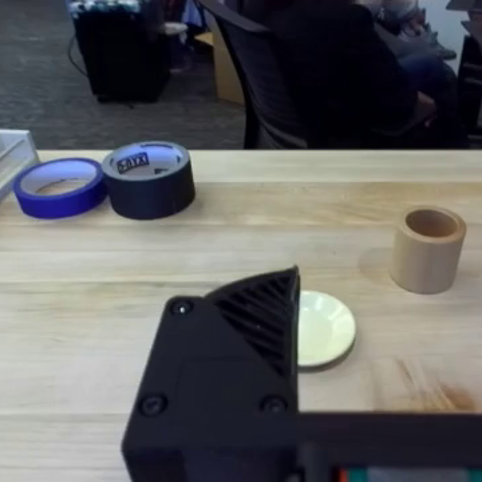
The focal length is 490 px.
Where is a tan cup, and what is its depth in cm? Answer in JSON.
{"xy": [427, 251], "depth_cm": 40.3}
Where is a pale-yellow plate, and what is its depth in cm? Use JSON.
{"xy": [320, 328], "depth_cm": 39.1}
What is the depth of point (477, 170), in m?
0.613
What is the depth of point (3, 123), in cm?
285.5
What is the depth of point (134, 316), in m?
0.408
